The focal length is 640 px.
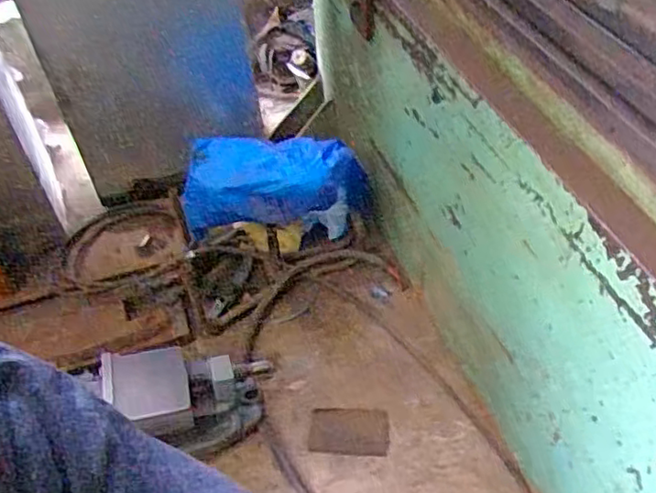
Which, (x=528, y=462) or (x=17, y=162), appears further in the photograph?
(x=17, y=162)

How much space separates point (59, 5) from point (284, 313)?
66.5cm

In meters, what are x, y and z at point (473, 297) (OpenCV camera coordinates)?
(0.202, 0.071, 0.886)

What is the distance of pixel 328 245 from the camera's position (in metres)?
1.188

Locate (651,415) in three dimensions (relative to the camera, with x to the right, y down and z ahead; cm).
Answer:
(28.5, 14.9, 56.1)

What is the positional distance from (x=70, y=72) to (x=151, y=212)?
30.1cm

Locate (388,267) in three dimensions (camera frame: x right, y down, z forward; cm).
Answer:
(10.8, 3.7, 115.4)

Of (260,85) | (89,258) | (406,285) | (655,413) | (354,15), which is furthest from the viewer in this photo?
(260,85)

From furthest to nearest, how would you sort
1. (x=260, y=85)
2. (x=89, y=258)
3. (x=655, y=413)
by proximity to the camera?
(x=260, y=85)
(x=89, y=258)
(x=655, y=413)

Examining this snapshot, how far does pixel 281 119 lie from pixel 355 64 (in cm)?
39.4

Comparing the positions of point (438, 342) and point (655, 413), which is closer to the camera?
point (655, 413)

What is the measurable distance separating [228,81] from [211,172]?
0.790ft

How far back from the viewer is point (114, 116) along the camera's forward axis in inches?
48.57

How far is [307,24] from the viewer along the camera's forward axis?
1.404 metres

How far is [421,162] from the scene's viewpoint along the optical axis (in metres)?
0.941

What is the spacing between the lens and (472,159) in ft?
2.518

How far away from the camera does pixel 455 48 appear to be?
0.809 m

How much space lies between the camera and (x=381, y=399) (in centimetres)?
100.5

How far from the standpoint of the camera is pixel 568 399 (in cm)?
70.0

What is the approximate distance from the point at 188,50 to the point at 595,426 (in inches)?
35.48

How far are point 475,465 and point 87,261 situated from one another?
82.2cm

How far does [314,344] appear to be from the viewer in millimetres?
1090

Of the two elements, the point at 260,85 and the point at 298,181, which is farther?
the point at 260,85
